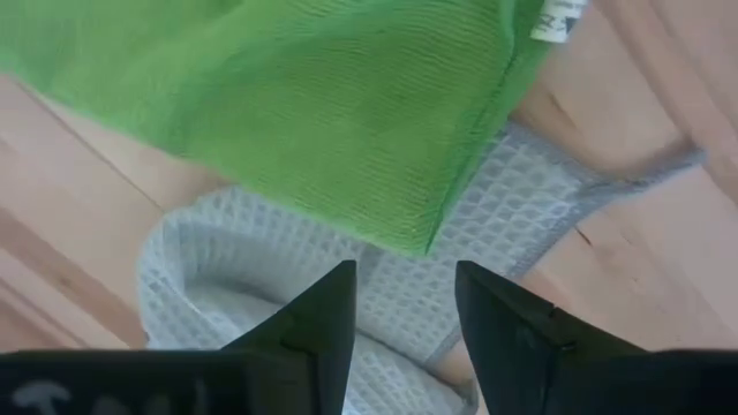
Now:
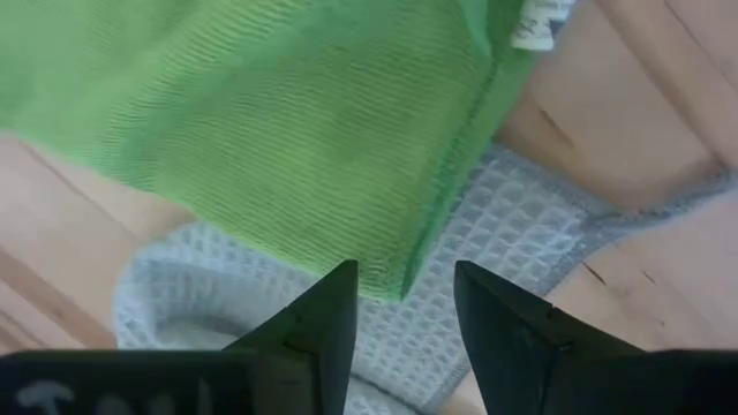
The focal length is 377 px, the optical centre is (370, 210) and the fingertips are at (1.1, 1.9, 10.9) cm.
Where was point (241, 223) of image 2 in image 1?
[276, 186]
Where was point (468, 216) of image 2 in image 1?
[482, 184]
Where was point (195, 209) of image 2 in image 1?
[231, 173]
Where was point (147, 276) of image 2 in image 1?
[176, 238]
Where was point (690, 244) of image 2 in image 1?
[663, 210]
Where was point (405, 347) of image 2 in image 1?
[414, 306]
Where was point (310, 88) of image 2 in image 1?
[352, 65]
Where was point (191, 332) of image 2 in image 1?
[217, 291]
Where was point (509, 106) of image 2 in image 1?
[526, 89]
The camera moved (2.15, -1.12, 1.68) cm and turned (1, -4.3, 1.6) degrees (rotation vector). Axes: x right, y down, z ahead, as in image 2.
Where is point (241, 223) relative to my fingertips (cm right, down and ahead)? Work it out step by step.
Same point in image 1: (276, 186)
Lens distortion: small
Corrected for the turn = (276, 186) rotated by (-1, 4.3, -1.6) degrees = (305, 195)
Parallax in x = 305 − 241 = 64 px
Pixels from centre = 305 − 370 = -65 px
Depth = (focal length × move right − pixels from centre × move ahead) / parallax = (377 × 2.15 − (-65) × 1.68) / 64 = (810.55 − (-109.2)) / 64 = 919.75 / 64 = 14.4 cm
Right of the camera = (x − centre x) × depth / focal length = (241 − 370) × 14.4 / 377 = -4.9 cm
Down from the camera = (y − centre y) × depth / focal length = (223 − 210) × 14.4 / 377 = 0.5 cm
From the fingertips = (right, down, depth) − fingertips = (-4.9, 0.5, 14.4) − (1.1, 1.9, 10.9) = (-6.0, -1.4, 3.5) cm
Would the fingertips close on that exact spot? no
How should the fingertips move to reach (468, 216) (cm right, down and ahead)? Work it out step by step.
Same point in image 1: (482, 184)
Lens distortion: small
Corrected for the turn = (482, 184) rotated by (-1, 4.3, -1.6) degrees = (513, 186)
Parallax in x = 513 − 468 = 45 px
Pixels from centre = 513 − 370 = 143 px
Depth = (focal length × move right − pixels from centre × move ahead) / parallax = (377 × 2.15 − 143 × 1.68) / 45 = (810.55 − 240.24) / 45 = 570.31 / 45 = 12.7 cm
Right of the camera = (x − centre x) × depth / focal length = (468 − 370) × 12.7 / 377 = 3.3 cm
Down from the camera = (y − centre y) × depth / focal length = (216 − 210) × 12.7 / 377 = 0.2 cm
From the fingertips = (right, down, depth) − fingertips = (3.3, 0.2, 12.7) − (1.1, 1.9, 10.9) = (2.2, -1.7, 1.8) cm
Would the fingertips close on that exact spot? no
